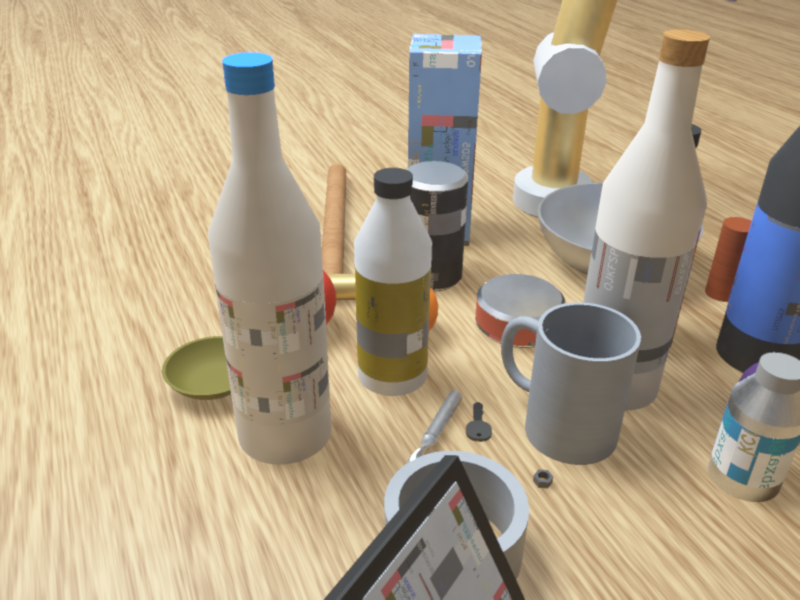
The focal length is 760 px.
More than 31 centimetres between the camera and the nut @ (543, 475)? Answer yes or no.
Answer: Yes.
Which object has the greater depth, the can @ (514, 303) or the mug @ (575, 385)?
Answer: The can.
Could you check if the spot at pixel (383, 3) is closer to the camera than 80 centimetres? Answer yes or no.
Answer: No.
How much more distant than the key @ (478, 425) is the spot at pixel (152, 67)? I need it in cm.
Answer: 83.1 centimetres.
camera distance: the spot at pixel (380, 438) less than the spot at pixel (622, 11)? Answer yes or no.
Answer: Yes.
